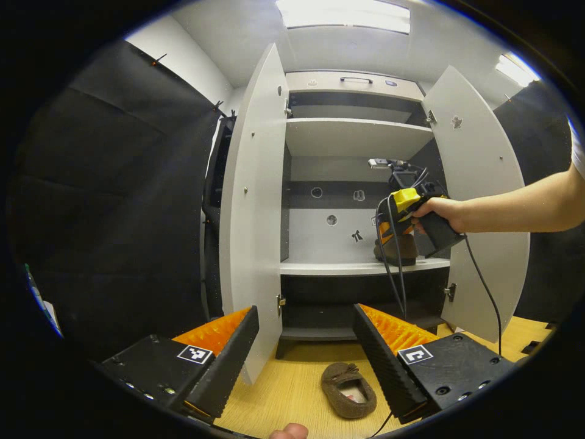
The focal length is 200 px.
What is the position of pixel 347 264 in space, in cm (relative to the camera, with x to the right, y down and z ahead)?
(13.9, 13.2, 46.9)

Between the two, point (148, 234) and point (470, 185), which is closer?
point (470, 185)

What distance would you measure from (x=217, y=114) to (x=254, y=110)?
1.102 meters

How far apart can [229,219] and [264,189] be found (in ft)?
0.447

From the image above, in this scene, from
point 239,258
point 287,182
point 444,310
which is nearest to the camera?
point 239,258

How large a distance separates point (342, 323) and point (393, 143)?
26.37 inches

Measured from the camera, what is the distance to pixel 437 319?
0.351 m

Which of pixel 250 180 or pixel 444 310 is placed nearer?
pixel 250 180

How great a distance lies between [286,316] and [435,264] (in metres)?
0.433

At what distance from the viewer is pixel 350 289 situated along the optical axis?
62.0cm

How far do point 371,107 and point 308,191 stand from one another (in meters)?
0.447

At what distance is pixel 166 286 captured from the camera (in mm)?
725

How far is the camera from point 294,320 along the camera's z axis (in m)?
0.471

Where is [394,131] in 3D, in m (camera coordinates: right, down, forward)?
(0.312, -0.316, 0.490)

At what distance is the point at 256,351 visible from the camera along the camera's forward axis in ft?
0.758

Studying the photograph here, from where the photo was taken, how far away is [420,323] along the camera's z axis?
360 mm

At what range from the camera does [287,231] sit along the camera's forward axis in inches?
26.71

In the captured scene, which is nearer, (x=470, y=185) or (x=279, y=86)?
(x=470, y=185)

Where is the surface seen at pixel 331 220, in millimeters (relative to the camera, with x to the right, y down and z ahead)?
(145, 4, 711)

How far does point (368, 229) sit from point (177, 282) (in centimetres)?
91.5

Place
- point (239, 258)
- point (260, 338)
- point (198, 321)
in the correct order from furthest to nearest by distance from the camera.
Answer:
point (198, 321)
point (260, 338)
point (239, 258)

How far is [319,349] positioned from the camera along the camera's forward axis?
1.476 ft

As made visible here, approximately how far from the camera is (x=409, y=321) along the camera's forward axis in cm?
38.9
